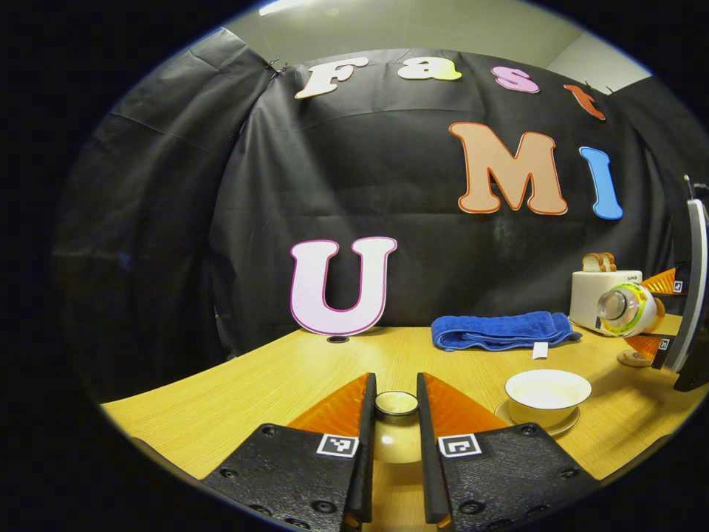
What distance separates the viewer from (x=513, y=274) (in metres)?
0.507

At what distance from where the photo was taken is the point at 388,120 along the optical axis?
56.4cm

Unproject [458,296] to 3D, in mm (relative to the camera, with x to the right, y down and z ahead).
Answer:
(269, 92, 570)

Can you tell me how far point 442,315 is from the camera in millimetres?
585

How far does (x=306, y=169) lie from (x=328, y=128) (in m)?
0.171

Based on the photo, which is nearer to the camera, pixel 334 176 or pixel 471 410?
pixel 471 410

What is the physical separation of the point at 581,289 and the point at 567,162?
0.416 metres

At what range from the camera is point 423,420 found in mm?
84

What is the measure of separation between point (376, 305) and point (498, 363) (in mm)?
325

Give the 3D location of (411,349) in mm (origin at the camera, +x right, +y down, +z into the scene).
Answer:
(109, 189, 434)

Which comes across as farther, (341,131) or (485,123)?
(341,131)

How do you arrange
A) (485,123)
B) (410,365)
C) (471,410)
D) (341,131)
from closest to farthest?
(471,410)
(410,365)
(485,123)
(341,131)

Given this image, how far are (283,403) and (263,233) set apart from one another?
48.1cm

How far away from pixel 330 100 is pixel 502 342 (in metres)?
0.936

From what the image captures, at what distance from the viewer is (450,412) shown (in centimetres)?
8.8

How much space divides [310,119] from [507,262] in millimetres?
781

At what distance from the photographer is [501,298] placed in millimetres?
527

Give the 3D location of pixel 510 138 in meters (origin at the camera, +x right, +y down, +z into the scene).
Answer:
(0.407, -0.409, 0.455)

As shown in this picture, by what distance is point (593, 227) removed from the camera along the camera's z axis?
398mm

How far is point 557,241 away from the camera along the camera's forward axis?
448mm

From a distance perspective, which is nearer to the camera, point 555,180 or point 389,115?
point 555,180

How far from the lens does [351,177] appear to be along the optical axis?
0.615m

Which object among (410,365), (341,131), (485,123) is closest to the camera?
(410,365)
